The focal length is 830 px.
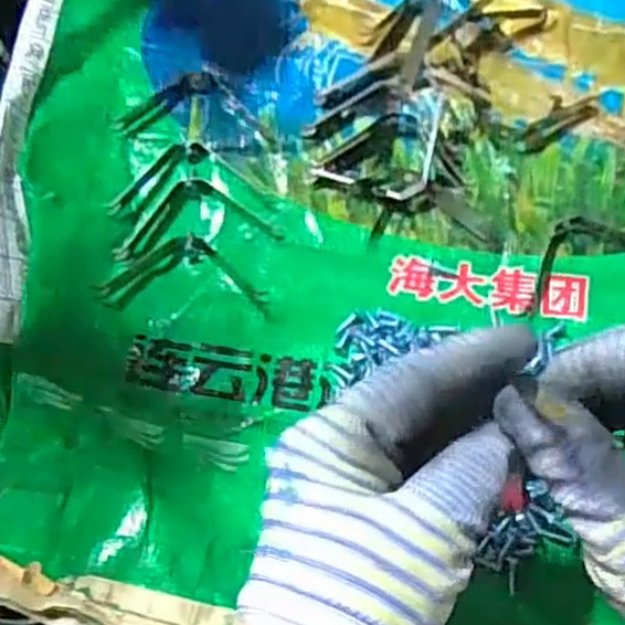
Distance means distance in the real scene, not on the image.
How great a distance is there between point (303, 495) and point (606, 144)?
27.8 centimetres

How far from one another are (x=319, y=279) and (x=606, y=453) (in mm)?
187

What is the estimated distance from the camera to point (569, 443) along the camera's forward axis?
0.24 metres

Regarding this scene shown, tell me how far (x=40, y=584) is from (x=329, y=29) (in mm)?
316

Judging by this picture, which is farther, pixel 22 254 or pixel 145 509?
pixel 22 254

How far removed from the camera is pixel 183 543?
323mm

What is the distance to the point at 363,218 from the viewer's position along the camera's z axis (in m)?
0.41

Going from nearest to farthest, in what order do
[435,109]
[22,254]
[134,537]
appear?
[134,537]
[22,254]
[435,109]

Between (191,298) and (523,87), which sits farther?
(523,87)

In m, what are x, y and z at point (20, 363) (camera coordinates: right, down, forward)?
(-0.124, 0.023, 0.356)

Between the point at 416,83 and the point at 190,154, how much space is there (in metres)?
0.12

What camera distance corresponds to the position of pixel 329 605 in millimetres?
224

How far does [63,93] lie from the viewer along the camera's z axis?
1.429 ft

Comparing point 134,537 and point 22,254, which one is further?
point 22,254

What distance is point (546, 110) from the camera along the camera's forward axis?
0.43 metres

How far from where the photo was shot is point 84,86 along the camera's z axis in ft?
1.45

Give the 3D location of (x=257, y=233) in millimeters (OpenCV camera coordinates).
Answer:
(-26, -36, 412)

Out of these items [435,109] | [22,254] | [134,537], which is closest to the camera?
[134,537]

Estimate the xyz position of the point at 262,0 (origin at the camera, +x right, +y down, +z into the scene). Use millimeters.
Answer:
(-26, -160, 469)

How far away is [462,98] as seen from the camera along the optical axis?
1.433 feet

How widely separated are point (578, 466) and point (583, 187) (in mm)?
207

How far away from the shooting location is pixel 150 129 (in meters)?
0.44

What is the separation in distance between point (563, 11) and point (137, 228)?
0.25 meters
